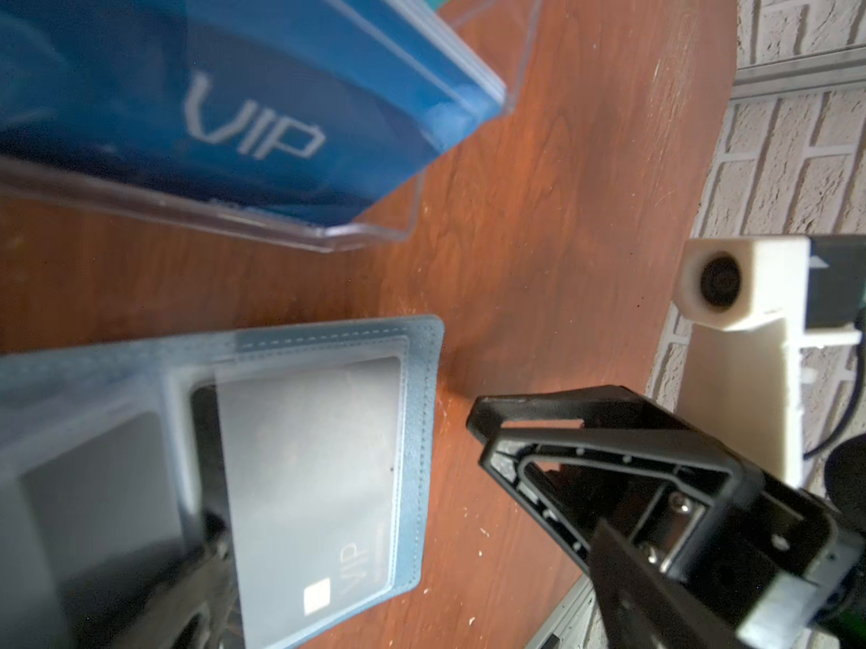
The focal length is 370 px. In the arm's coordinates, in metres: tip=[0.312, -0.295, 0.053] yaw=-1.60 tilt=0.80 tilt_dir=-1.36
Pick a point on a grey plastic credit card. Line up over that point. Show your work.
Grey plastic credit card: pixel (308, 461)
Where the gripper would land: (330, 482)
Offset right in the image: about -0.006 m
Offset up in the image: about 0.011 m
Image right, in the arm's axes = (cos(yaw), sin(yaw)) = (cos(-1.60), sin(-1.60)) = (-0.029, -1.000)
Image up, in the arm's axes = (-sin(yaw), cos(yaw)) = (1.000, -0.029)
Move = offset right * image right + offset up * image up = -0.006 * (-0.029, -1.000) + 0.011 * (1.000, -0.029) = (0.011, 0.006) m
New position = tip + move = (0.312, -0.295) + (0.011, 0.006) = (0.323, -0.289) m
Distance to move = sqrt(0.011^2 + 0.006^2) = 0.013 m
Lined up before the move (within 0.02 m)? 0.013 < 0.02, so yes
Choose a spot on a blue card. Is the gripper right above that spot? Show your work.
Blue card: pixel (183, 112)
Where the gripper would land: (330, 482)
Offset right in the image: about -0.034 m
Offset up in the image: about 0.090 m
Image right, in the arm's axes = (cos(yaw), sin(yaw)) = (cos(-1.60), sin(-1.60)) = (-0.029, -1.000)
Image up, in the arm's axes = (-sin(yaw), cos(yaw)) = (1.000, -0.029)
Move = offset right * image right + offset up * image up = -0.034 * (-0.029, -1.000) + 0.090 * (1.000, -0.029) = (0.091, 0.031) m
New position = tip + move = (0.312, -0.295) + (0.091, 0.031) = (0.403, -0.264) m
Distance to move = sqrt(0.091^2 + 0.031^2) = 0.096 m
Lined up (within 0.02 m)? 0.096 >= 0.02, so no
